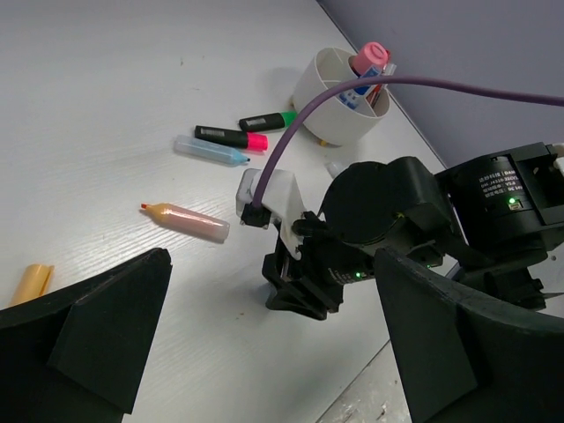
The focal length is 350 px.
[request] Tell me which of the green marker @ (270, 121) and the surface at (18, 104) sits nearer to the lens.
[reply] The surface at (18, 104)
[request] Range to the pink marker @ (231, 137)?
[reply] Roughly 48.1 centimetres
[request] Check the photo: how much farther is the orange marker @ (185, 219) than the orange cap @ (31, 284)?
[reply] Roughly 10.1 centimetres
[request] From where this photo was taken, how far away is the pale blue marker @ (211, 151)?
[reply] Roughly 45.8 centimetres
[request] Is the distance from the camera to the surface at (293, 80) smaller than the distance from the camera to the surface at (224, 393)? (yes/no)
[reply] No
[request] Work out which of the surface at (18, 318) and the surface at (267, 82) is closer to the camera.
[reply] The surface at (18, 318)
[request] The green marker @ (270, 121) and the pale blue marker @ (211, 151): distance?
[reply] Roughly 12.2 centimetres
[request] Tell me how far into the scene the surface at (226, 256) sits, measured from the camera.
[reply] Roughly 41.2 centimetres
